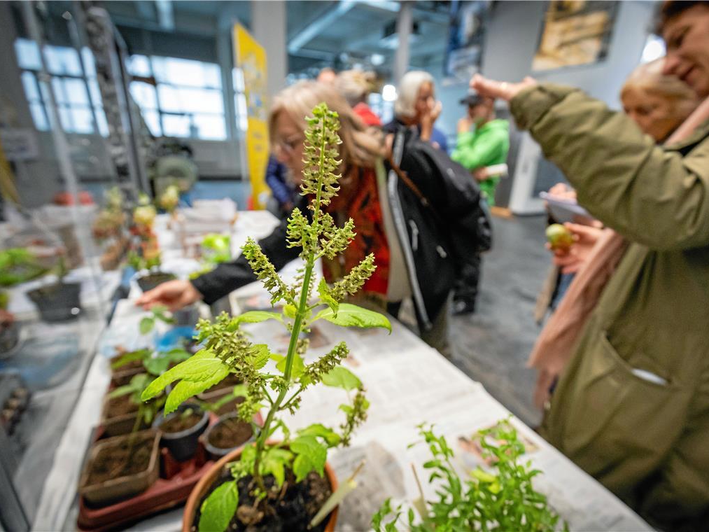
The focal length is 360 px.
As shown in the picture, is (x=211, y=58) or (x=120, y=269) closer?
(x=120, y=269)

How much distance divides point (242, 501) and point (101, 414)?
0.48 metres

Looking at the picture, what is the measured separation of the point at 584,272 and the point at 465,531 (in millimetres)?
805

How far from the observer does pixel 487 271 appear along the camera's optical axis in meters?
3.74

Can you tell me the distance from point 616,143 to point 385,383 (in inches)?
28.4

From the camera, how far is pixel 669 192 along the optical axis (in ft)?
2.01

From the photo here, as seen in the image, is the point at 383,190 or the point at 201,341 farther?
the point at 383,190

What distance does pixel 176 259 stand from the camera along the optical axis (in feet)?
5.75

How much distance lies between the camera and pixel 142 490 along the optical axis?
2.04ft

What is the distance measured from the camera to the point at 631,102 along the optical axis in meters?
1.03

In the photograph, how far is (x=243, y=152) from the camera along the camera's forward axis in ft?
12.8

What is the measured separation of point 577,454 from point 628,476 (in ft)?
0.36

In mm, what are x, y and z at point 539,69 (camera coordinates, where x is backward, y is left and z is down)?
(-5156, -2733, -2884)

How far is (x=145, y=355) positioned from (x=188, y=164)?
324 centimetres

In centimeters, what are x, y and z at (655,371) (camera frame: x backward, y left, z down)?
(-77, -67, 23)

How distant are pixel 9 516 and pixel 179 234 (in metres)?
1.44

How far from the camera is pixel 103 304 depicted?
1.45 meters

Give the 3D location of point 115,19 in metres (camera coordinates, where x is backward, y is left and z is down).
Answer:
(-8.15, 5.35, -5.53)

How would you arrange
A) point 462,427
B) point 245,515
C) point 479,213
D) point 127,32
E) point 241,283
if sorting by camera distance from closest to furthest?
point 245,515, point 462,427, point 241,283, point 479,213, point 127,32

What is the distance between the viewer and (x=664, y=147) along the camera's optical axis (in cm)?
76

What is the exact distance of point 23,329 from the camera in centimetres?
103

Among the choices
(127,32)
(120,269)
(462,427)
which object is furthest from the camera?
(127,32)

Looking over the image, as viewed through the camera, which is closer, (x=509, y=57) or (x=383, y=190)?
(x=383, y=190)
